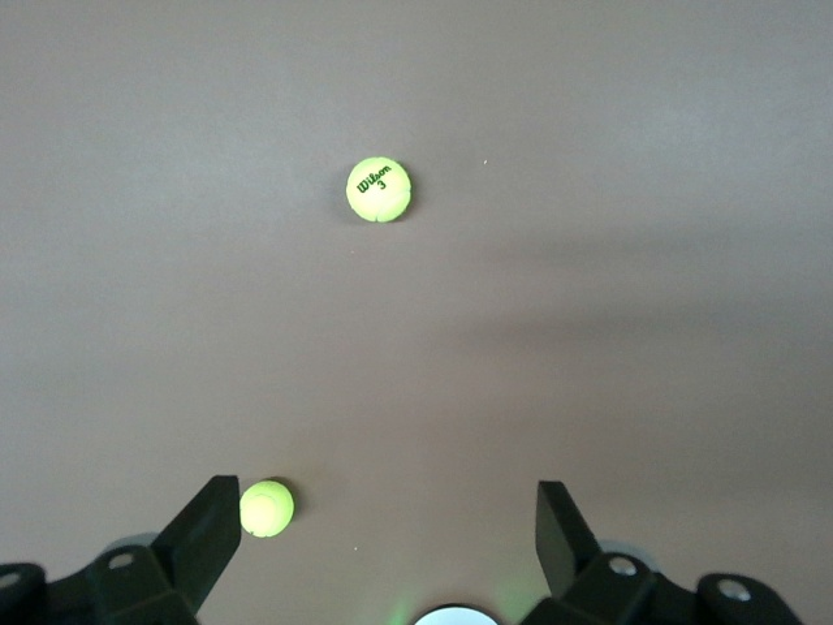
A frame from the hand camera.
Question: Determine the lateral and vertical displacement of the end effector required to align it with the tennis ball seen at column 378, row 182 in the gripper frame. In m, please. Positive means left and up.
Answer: 0.034, 0.169

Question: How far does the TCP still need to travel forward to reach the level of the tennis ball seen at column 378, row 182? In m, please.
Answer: 0.370

